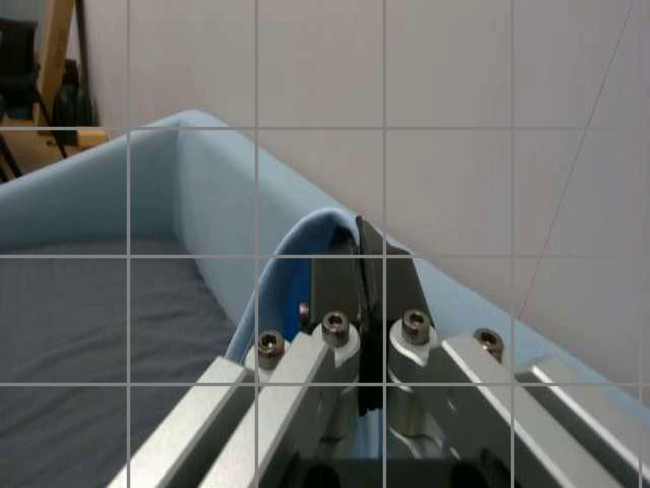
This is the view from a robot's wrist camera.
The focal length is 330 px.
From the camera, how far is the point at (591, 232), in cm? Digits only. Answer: 44.9
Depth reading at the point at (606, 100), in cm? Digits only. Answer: 42.4
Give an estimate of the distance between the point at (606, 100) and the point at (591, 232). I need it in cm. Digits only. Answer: 13.0
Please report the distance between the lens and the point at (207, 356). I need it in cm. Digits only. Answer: 83.4
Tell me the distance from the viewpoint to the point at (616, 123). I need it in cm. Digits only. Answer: 41.9
